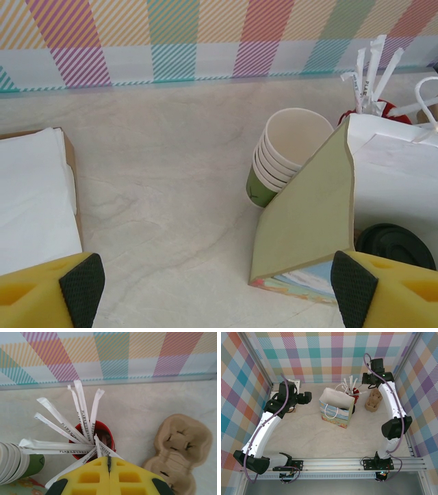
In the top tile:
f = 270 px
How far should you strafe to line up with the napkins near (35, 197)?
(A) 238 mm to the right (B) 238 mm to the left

B

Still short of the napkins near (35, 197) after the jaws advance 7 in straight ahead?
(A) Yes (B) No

A

